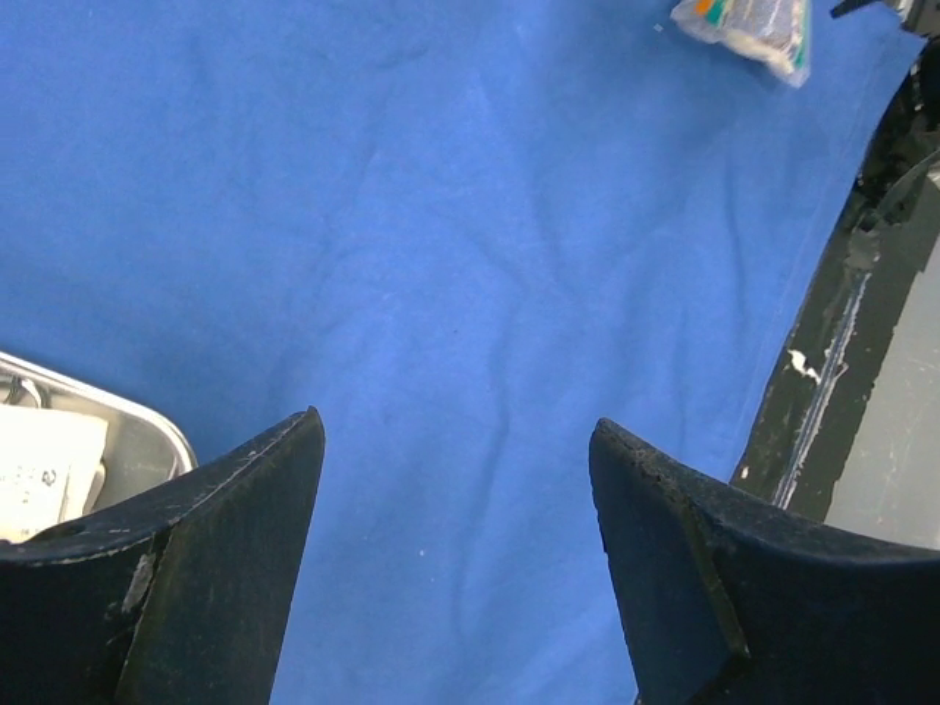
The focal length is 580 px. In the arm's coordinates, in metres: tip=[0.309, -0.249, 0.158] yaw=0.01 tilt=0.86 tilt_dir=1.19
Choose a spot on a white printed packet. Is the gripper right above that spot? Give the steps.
White printed packet: pixel (46, 472)
Spot straight below the gripper: (340, 370)
Offset right in the picture ~ -0.117 m
Offset up in the picture ~ -0.034 m
Picture right, in the arm's axes = (cos(yaw), sin(yaw)) = (cos(0.01), sin(0.01)) = (1.000, 0.010)
Picture up, in the arm's axes = (-sin(yaw), cos(yaw)) = (-0.010, 1.000)
Move = offset right * picture right + offset up * picture up = -0.117 * (1.000, 0.010) + (-0.034) * (-0.010, 1.000) = (-0.117, -0.035) m
Target = tip + move = (0.309, -0.249) + (-0.117, -0.035) = (0.192, -0.284) m
Distance to move = sqrt((-0.117)**2 + (-0.035)**2) = 0.122 m
Lined up (within 0.02 m)? 0.122 >= 0.02, so no
